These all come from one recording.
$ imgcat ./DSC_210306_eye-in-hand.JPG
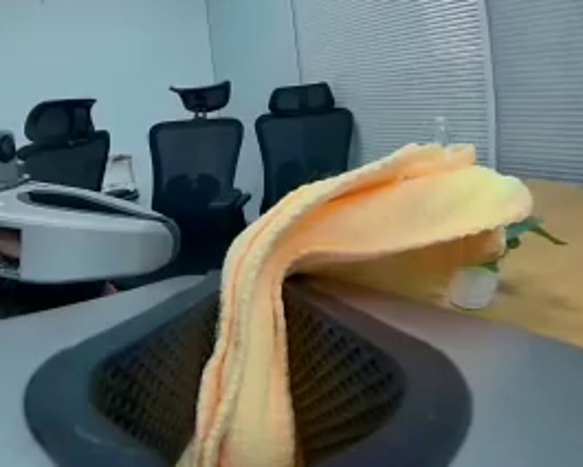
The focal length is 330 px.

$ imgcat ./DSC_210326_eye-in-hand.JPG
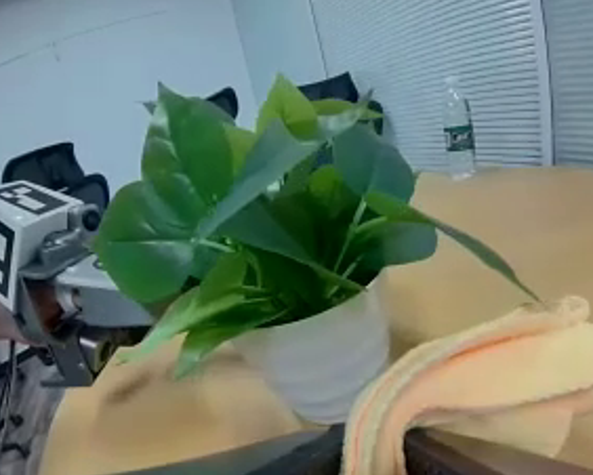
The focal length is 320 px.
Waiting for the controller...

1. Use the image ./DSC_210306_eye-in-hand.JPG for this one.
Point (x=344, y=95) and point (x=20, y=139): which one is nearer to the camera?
point (x=344, y=95)
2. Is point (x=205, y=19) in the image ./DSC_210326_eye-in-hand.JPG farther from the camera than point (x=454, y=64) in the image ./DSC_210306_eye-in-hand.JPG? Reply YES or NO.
YES
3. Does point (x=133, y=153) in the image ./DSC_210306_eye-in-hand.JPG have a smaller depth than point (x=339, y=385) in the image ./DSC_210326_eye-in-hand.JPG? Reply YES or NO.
NO
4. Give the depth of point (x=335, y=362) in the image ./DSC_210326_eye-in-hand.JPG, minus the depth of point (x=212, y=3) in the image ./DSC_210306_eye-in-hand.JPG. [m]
-2.02
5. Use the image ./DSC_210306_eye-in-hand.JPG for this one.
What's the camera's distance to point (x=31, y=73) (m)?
1.82
